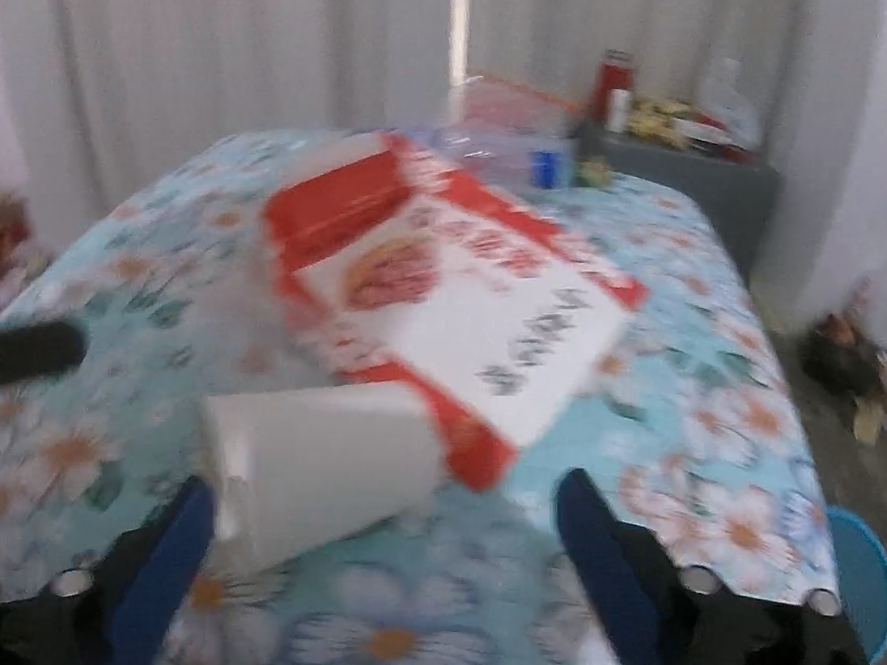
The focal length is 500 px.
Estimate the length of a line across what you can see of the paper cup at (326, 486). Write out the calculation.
True size ≈ 5.7 cm
Endpoints: (307, 389), (337, 539)
Size in the image = √((337 − 307)² + (539 − 389)²) = 153 px
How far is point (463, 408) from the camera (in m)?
0.238
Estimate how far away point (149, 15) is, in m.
0.986
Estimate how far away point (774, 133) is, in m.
1.034
